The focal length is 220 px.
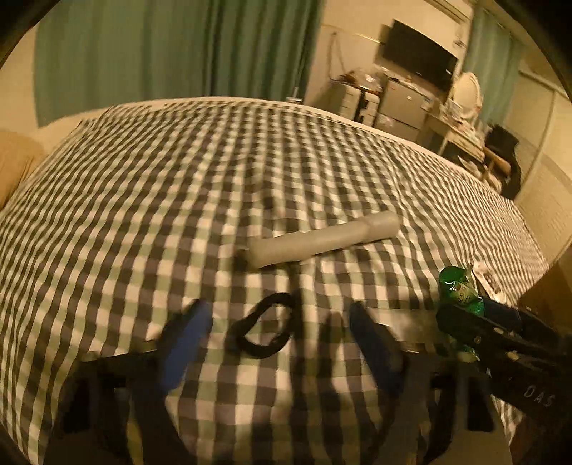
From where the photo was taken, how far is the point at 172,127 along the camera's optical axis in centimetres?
23.7

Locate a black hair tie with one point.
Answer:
(262, 331)

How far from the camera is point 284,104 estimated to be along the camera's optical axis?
0.318 meters

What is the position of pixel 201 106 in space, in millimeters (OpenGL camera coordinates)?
(-123, 223, -289)

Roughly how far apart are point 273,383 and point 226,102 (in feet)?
1.245

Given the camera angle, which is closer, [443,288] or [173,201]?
[443,288]

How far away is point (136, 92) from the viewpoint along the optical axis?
0.730 meters

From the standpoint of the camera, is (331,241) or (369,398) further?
(331,241)

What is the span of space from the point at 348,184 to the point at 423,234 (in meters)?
0.092

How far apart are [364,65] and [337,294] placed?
1986 mm

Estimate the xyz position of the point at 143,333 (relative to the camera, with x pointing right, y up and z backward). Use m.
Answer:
(-0.070, -0.047, -0.094)

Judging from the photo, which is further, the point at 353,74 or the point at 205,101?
the point at 353,74

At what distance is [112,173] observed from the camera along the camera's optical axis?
0.563ft

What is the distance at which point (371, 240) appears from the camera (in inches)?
6.21

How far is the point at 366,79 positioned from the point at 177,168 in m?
1.637

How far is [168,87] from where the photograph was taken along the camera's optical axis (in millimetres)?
1016

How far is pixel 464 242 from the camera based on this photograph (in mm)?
187

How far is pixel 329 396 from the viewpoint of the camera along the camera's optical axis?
8.8cm
